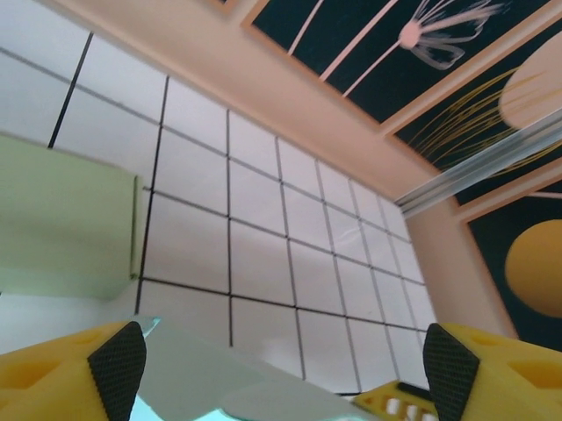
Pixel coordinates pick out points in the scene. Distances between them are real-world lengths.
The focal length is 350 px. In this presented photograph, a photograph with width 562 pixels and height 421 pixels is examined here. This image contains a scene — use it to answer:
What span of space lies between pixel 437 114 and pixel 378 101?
0.131 meters

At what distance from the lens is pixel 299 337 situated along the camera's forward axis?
420 mm

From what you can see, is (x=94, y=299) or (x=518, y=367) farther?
(x=94, y=299)

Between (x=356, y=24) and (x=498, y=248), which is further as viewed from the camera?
(x=498, y=248)

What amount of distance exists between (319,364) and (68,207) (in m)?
0.323

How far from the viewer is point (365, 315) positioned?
0.532m

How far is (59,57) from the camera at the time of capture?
1.219 ft

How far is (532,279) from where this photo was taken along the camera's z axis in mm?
642

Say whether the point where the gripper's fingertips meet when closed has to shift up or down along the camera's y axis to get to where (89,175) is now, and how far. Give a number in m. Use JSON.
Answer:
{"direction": "up", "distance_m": 0.065}

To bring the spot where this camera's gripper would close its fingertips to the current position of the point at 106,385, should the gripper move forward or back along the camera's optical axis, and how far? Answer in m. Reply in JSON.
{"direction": "back", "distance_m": 0.018}

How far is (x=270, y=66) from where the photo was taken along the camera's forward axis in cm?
52.6

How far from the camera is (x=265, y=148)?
559 millimetres

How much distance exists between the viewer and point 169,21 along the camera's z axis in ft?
1.494

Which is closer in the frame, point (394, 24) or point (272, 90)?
point (394, 24)

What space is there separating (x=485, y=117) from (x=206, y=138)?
538 mm

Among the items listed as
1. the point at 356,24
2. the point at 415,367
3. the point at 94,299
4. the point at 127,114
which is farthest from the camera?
the point at 415,367

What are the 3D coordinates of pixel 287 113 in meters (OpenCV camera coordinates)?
(0.014, -0.173, 0.606)

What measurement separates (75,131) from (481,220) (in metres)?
0.761

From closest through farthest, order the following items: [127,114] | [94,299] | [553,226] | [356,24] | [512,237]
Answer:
[94,299] < [127,114] < [356,24] < [553,226] < [512,237]

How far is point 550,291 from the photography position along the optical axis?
618 millimetres

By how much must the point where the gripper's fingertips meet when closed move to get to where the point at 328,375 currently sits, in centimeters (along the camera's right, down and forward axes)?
(5.9, 16.5, 32.8)

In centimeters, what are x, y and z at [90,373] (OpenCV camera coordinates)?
(-3.8, 3.3, 7.0)

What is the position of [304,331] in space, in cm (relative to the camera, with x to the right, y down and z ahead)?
(3.1, 14.7, 42.9)

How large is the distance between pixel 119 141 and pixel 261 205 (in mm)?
197

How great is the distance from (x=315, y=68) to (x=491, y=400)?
0.541 meters

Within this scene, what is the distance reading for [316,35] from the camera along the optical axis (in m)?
0.495

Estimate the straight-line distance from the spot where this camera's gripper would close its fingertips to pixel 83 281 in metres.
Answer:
0.219
